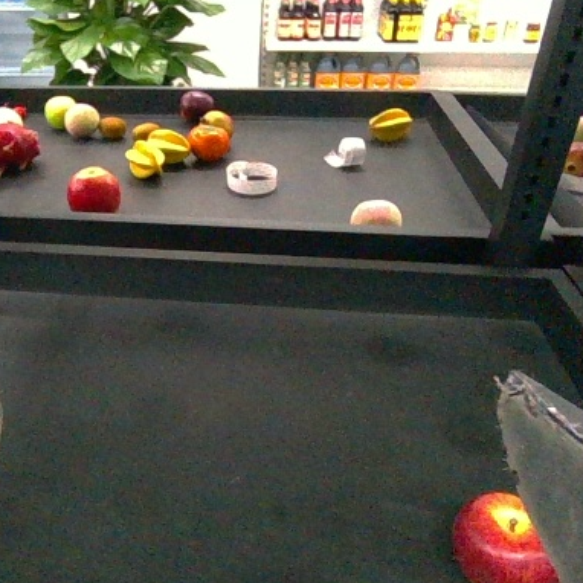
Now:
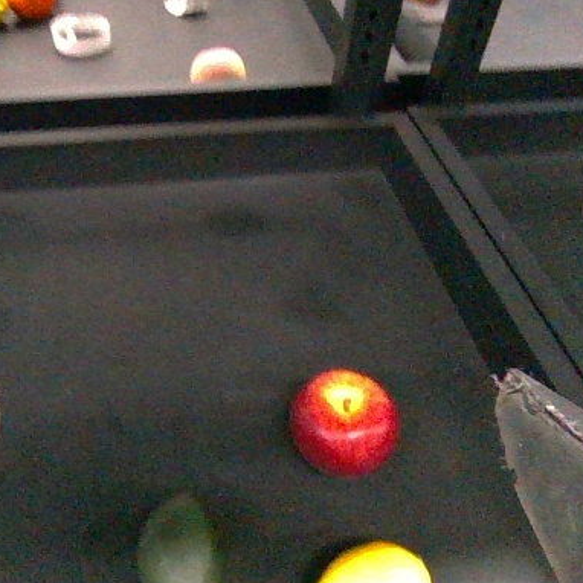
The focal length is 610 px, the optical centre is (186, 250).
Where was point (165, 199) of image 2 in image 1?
[326, 323]
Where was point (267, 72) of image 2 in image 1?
[423, 222]
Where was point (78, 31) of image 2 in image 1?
[249, 173]
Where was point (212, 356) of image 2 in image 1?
[372, 467]
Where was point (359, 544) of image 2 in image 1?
out of view
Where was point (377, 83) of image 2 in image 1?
[533, 240]
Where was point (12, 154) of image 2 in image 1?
[197, 268]
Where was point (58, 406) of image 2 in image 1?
[228, 490]
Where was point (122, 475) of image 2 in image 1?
[287, 561]
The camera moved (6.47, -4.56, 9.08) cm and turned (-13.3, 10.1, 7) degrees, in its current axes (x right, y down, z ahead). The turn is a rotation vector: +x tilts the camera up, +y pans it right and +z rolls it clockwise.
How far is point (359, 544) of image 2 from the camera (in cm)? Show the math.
Same point in image 1: out of view, so can't triangulate
Estimated depth ≈ 43.8 cm
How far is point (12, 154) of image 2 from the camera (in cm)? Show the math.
Same point in image 1: (197, 268)
Lens distortion: small
Without the rotation = (197, 268) rotated by (13.3, -10.1, -7) degrees = (81, 129)
Parallax in x = 81 - 12 = 69 px
Pixels from centre = 81 - 186 = -105 px
Depth = (focal length · move right - pixels from centre · move ahead) / parallax = (610 · 6.47 - (-105) · 9.08) / 69 = (3946.7 - (-953.4)) / 69 = 4900.1 / 69 = 71.0 cm
